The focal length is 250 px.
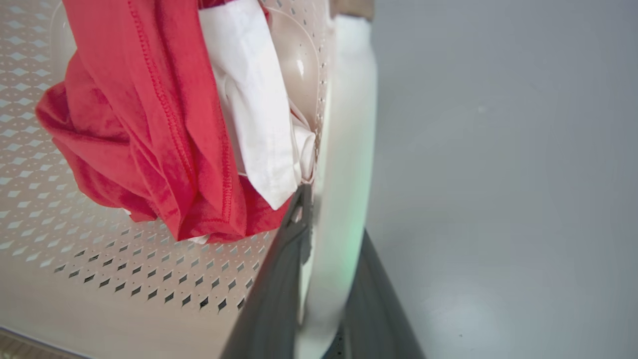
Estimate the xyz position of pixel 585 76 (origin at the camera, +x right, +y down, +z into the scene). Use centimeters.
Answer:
(34.6, -12.9, 29.6)

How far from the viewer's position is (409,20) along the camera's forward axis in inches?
12.42

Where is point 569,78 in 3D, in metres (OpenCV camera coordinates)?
(0.325, -0.126, 0.298)

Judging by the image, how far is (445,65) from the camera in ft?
1.051

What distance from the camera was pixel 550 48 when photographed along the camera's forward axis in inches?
11.76

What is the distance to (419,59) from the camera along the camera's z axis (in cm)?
32.4

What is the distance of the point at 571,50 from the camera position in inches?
11.60

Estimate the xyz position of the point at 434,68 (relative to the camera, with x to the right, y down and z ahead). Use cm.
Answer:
(15.7, -14.4, 32.3)

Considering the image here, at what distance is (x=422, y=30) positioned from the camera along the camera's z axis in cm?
31.7

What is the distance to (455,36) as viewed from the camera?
0.313m

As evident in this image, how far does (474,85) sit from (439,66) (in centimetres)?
5.1

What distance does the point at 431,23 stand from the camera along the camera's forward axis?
313 millimetres

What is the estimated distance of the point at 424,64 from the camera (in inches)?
12.76
